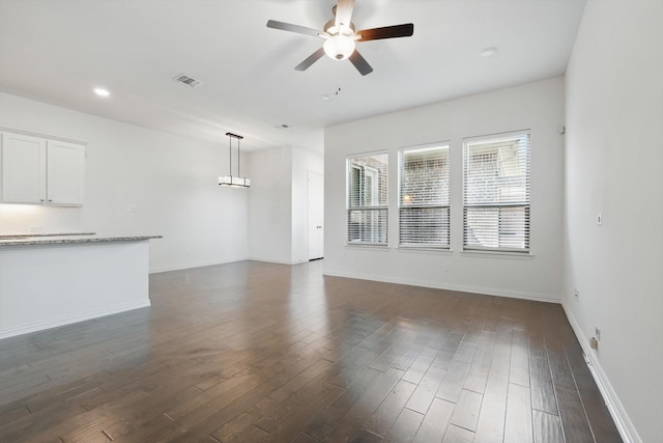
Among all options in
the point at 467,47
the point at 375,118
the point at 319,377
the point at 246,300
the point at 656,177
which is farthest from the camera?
the point at 375,118

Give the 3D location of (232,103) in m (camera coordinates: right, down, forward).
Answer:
(-1.67, -2.00, 4.95)

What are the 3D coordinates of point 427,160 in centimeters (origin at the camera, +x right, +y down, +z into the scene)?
(169, -107, 515)

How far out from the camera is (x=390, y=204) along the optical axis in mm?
5473

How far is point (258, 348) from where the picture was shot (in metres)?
2.68

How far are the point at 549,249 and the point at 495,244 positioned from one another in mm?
672

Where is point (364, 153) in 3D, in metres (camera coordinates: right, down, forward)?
(0.64, -1.34, 5.75)

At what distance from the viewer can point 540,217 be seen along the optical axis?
4145mm

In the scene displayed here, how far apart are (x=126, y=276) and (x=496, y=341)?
14.4ft

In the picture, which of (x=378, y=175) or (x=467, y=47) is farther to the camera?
(x=378, y=175)

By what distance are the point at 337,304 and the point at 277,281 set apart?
1.85 m

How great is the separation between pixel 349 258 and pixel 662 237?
4.82 meters

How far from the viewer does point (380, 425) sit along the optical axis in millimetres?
1677

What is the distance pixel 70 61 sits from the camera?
3.65m

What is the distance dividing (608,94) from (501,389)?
218cm

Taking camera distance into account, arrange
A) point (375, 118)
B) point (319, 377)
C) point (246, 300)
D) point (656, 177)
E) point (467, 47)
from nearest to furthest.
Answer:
point (656, 177) < point (319, 377) < point (467, 47) < point (246, 300) < point (375, 118)

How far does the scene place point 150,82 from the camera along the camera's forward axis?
420 centimetres

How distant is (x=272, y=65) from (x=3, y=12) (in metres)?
2.56

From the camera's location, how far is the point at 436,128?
4.97m

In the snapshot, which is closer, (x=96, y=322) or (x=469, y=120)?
(x=96, y=322)

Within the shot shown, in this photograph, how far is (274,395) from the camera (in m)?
1.95

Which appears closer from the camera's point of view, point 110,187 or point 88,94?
point 88,94

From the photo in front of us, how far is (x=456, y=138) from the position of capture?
4.79 metres
